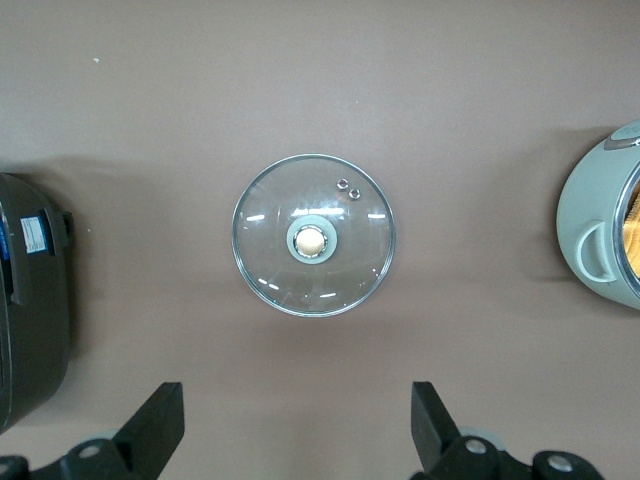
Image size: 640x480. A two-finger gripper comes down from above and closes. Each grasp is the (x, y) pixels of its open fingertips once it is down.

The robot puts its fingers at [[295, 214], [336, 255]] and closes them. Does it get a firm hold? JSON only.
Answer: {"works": true}

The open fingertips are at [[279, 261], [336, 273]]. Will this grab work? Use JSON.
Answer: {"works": false, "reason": "slips"}

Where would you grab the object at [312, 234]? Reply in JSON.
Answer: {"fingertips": [[283, 225], [340, 252]]}

